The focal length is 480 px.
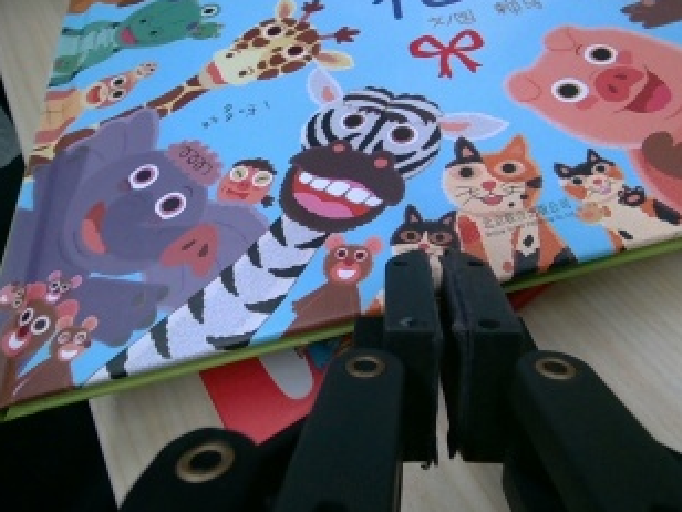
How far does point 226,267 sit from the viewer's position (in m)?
0.113

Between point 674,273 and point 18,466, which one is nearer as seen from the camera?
point 674,273

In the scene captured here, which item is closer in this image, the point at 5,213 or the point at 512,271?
the point at 512,271

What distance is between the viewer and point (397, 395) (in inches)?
2.23

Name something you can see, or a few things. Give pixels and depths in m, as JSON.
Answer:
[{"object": "red sheet", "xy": [262, 395], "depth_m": 0.129}]

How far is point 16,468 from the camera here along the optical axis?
0.718 ft

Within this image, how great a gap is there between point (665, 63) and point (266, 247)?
0.397 feet

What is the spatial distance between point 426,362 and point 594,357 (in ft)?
0.266

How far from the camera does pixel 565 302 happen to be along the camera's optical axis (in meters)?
0.133

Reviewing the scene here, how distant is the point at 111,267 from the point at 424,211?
8.1 cm

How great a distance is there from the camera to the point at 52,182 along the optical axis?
0.153m

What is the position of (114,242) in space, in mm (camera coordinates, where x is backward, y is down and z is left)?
(-133, -4, 60)

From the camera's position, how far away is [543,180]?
108 millimetres

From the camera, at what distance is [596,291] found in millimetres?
133

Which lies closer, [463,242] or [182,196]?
[463,242]

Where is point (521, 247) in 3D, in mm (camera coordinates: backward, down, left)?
(-100, -2, -39)

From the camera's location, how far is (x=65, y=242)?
0.138m

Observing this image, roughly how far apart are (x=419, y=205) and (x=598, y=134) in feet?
0.166
